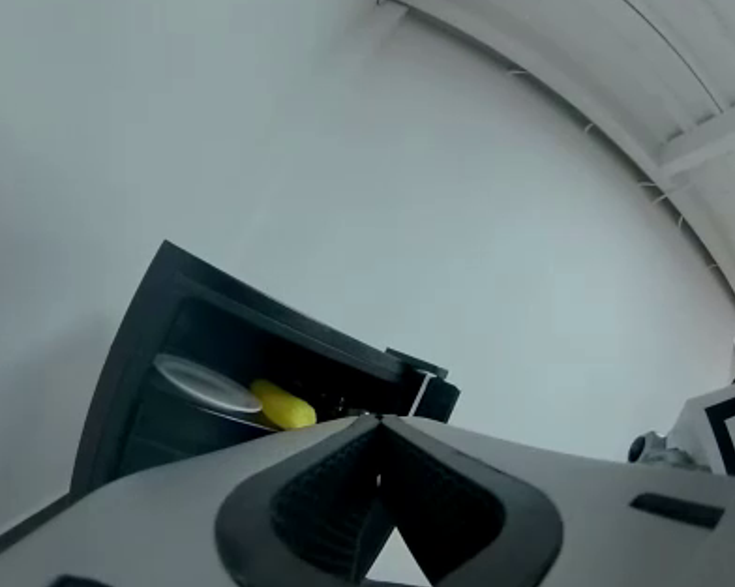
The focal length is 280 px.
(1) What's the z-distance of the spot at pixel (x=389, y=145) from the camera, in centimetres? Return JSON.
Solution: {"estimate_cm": 105.8}
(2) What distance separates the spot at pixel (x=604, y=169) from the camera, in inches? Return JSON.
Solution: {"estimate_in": 50.1}
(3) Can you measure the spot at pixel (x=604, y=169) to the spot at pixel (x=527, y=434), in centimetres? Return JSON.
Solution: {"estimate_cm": 152.7}
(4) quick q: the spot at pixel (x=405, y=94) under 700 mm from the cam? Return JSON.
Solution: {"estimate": false}
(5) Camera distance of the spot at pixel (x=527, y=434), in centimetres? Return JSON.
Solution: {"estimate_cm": 108.5}
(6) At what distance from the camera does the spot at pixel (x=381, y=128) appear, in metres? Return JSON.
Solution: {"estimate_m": 1.057}
